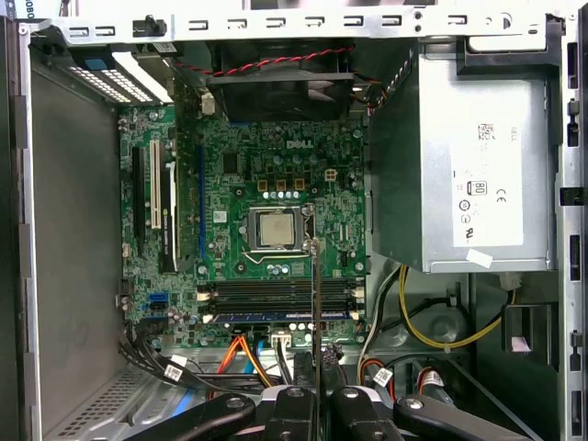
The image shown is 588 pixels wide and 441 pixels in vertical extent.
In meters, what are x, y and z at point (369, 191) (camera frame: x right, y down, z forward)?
(0.078, -0.034, 0.371)

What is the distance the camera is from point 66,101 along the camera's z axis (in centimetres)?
28.7

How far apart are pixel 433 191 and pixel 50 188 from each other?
0.266 metres

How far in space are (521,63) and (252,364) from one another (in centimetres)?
30.0

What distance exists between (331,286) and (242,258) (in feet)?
0.302

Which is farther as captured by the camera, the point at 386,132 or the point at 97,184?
the point at 97,184

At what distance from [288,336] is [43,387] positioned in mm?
193

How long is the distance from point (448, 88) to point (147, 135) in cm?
27.9

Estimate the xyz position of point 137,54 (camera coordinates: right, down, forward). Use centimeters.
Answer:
(-10.6, -11.6, 24.6)

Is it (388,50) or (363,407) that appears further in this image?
(388,50)

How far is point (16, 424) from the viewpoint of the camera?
0.699 ft

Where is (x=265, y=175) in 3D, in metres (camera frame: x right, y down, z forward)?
(-0.027, -0.049, 0.362)

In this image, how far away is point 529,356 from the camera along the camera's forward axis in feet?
0.732

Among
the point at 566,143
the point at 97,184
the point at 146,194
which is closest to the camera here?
the point at 566,143

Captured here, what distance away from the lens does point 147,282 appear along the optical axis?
1.187 feet

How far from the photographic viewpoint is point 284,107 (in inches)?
10.74

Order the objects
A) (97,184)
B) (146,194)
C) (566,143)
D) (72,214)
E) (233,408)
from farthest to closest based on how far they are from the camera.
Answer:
(146,194) > (97,184) > (72,214) > (566,143) > (233,408)

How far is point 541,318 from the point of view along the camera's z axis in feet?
0.723

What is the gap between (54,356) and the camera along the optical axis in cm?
26.5

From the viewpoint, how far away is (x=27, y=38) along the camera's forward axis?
21.2 cm

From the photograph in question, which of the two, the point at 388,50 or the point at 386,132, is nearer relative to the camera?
the point at 388,50

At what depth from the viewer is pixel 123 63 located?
262 mm

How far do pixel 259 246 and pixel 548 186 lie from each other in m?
0.238
